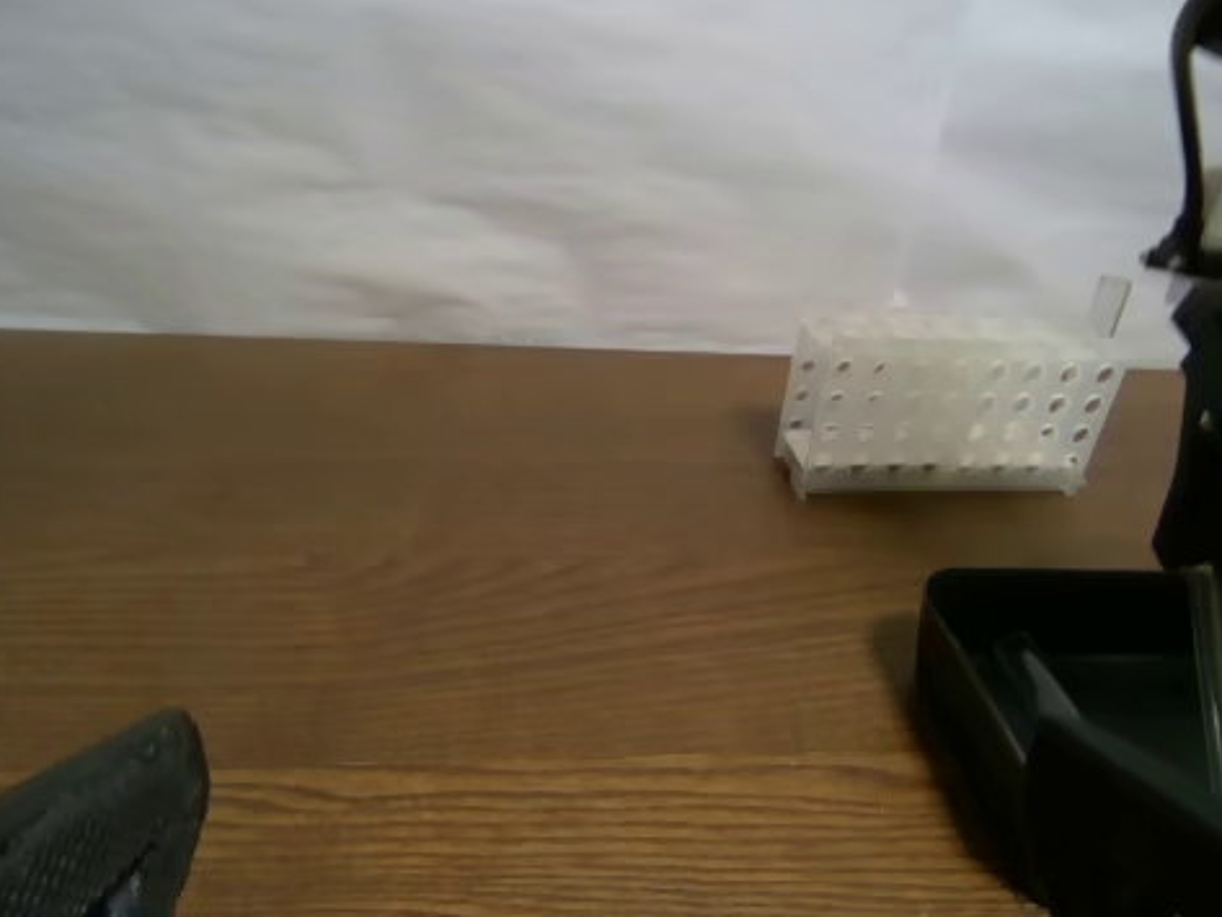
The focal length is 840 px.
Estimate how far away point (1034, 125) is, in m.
0.58
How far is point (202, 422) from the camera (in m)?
0.50
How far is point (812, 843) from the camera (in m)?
0.28
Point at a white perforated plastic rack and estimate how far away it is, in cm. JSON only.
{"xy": [939, 404], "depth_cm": 46.3}
